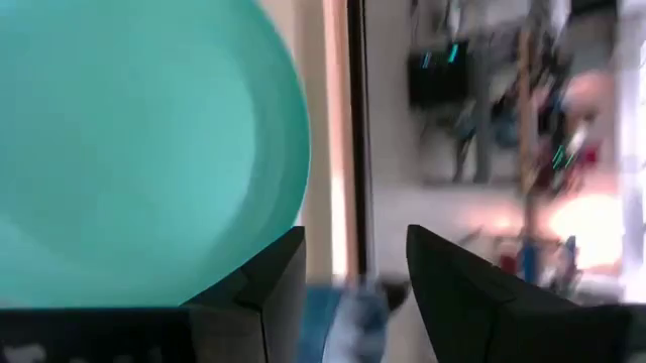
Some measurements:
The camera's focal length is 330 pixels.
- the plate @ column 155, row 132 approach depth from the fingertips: 12 cm
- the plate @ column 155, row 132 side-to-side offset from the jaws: left: 13 cm
